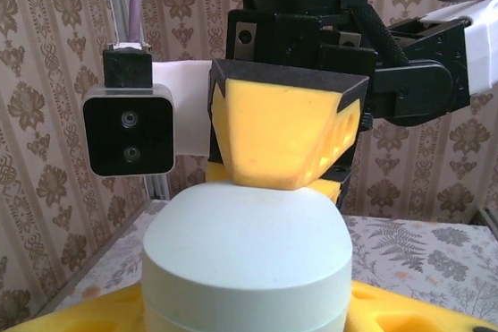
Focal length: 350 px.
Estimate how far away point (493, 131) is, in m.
0.644
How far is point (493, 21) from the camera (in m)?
0.220
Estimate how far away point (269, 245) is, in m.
0.060
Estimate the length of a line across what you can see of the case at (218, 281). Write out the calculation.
Physical size ≈ 3.6 cm
Endpoints: (141, 281), (350, 281)
Size in the image = 350 - 141 = 209 px
